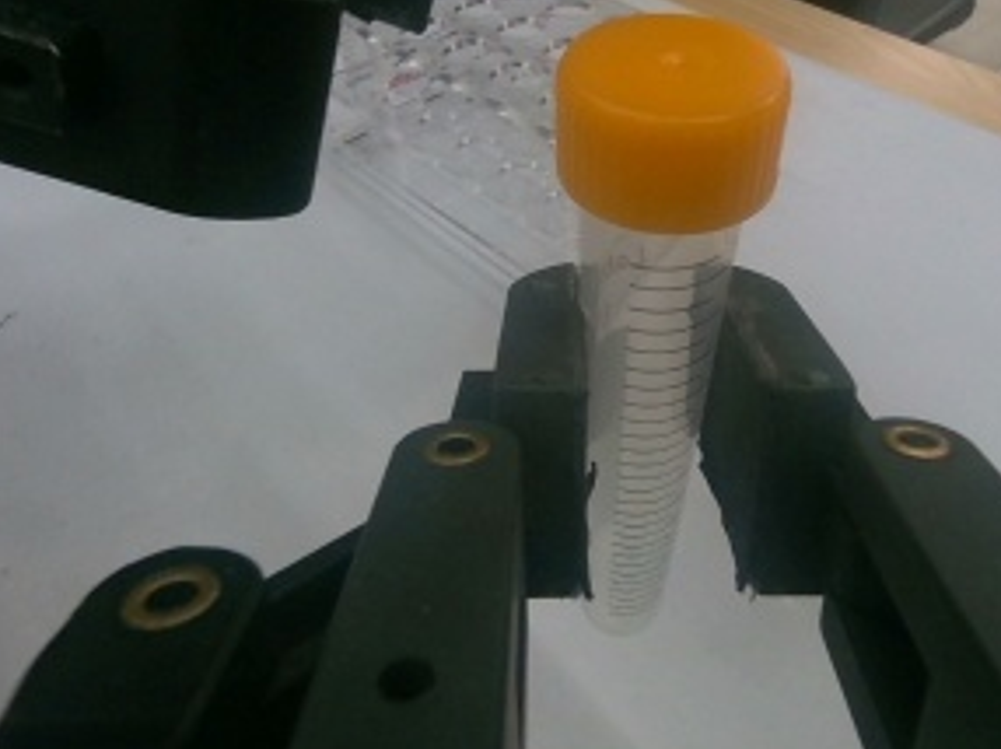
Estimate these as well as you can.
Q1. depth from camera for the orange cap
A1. 5.9 cm.

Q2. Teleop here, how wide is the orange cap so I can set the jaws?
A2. 1.8 cm.

